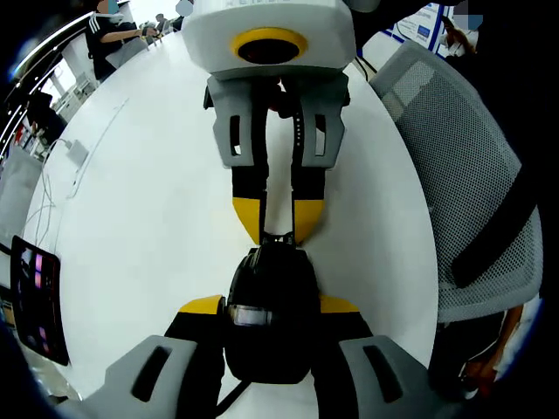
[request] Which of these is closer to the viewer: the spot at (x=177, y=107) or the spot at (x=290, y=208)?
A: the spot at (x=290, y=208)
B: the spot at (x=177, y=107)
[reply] A
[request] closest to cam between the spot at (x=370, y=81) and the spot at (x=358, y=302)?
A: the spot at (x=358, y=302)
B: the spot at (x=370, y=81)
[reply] A
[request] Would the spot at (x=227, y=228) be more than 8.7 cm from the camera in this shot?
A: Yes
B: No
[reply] A
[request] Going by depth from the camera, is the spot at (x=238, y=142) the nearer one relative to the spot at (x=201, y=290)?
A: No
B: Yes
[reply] B
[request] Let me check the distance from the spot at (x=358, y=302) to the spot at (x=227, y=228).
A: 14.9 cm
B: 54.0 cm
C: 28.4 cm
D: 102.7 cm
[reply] A
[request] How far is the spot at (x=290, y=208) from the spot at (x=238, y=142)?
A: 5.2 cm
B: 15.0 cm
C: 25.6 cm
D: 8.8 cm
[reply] D
